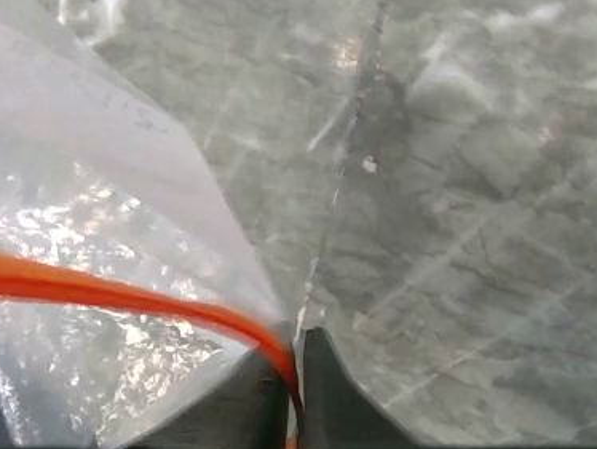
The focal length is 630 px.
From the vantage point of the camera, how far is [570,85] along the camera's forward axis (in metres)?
0.149

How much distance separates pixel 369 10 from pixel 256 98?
0.052 meters

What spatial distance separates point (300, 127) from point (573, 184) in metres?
0.086

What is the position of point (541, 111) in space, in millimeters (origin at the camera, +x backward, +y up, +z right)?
(-155, 28, 60)

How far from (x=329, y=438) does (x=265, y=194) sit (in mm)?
150

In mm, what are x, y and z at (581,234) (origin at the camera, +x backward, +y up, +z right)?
(-158, -2, 73)

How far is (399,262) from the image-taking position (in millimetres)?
198

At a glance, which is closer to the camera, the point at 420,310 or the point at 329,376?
the point at 329,376

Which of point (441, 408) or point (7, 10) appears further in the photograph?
point (7, 10)

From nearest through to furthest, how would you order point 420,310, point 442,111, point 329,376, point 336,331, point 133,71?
point 329,376, point 442,111, point 420,310, point 336,331, point 133,71

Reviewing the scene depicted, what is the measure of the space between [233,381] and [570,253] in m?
0.101

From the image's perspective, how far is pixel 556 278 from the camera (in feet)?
0.545

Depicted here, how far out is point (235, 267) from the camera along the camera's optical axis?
0.802 ft

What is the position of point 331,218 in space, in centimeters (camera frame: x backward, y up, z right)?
(-20.9, 0.2, 1.1)

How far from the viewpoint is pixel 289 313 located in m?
0.237

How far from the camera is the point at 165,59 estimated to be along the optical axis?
233mm

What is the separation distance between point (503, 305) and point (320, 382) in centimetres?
9.4

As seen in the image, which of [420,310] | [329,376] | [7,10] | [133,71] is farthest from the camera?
[7,10]

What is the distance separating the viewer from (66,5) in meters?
0.259

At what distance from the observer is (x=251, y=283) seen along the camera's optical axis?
243mm

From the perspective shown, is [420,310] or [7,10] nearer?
[420,310]

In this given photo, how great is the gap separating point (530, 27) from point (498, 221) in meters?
0.051

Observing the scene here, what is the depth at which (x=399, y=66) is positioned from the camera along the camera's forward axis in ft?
0.574
